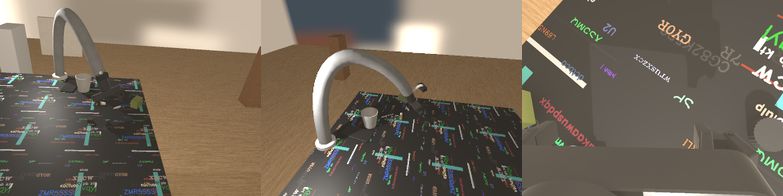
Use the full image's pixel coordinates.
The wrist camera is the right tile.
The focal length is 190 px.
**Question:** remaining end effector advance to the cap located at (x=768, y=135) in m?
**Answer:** 0.010 meters

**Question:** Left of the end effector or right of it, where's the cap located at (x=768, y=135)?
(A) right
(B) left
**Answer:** (A) right

